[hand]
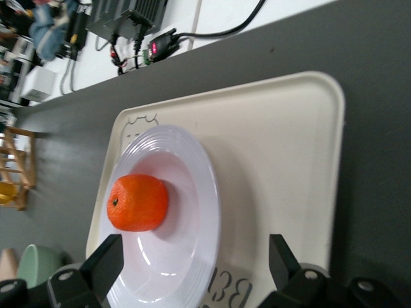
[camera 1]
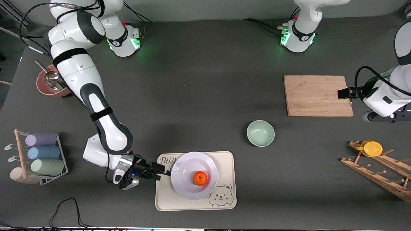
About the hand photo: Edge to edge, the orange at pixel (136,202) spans 71 mm.
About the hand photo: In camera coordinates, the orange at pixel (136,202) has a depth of 272 mm.
